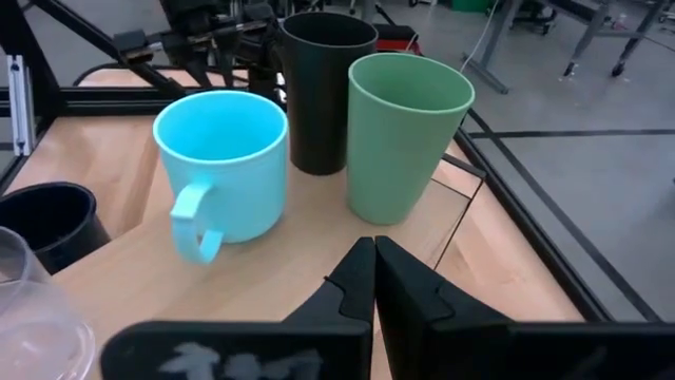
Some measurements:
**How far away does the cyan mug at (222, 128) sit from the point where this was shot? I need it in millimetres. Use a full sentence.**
In this image, the depth of the cyan mug at (222, 128) is roughly 270 millimetres.

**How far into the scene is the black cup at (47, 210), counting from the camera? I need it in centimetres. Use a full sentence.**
From the viewpoint of this photo, the black cup at (47, 210) is 37.4 centimetres away.

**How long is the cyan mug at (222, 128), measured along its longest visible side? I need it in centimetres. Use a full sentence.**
Lengthwise, the cyan mug at (222, 128) comes in at around 11.3 centimetres.

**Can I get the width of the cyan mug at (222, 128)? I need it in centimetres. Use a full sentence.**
The real width of the cyan mug at (222, 128) is roughly 7.4 centimetres.

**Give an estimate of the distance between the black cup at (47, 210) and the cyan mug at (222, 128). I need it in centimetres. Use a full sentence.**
distance from the black cup at (47, 210) to the cyan mug at (222, 128) is roughly 26.3 centimetres

